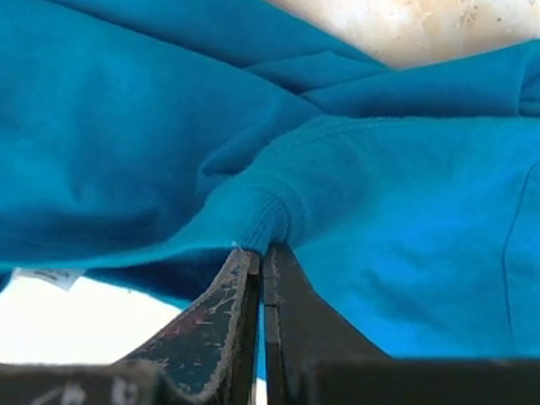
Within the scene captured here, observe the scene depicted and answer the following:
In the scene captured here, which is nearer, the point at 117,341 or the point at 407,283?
the point at 407,283

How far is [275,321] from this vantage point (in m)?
0.10

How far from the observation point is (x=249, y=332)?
93mm

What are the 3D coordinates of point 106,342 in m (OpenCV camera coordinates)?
(-0.085, 0.073, 0.319)

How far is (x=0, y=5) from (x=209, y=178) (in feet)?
0.35

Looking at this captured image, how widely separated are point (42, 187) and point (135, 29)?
0.249 ft

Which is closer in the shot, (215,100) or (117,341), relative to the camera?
(215,100)

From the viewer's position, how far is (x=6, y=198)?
0.780 ft

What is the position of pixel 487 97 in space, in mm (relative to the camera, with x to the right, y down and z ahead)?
(83, -40, 225)

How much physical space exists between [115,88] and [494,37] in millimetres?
155

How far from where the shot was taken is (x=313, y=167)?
178mm

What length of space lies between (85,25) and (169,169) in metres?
0.07

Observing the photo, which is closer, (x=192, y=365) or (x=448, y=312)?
(x=192, y=365)

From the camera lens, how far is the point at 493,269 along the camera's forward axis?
235mm

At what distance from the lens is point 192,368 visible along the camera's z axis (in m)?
0.08

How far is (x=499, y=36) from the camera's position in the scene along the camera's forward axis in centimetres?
24.3

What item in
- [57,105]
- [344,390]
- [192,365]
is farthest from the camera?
[57,105]

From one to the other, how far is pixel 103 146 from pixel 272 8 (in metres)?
0.09

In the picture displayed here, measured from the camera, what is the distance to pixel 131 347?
317mm

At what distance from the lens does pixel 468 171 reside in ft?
0.71

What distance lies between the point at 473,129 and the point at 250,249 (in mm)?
114

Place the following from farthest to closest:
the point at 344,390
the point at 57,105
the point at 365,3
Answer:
the point at 365,3, the point at 57,105, the point at 344,390

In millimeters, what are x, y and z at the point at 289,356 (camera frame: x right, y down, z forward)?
(3, 21, 81)
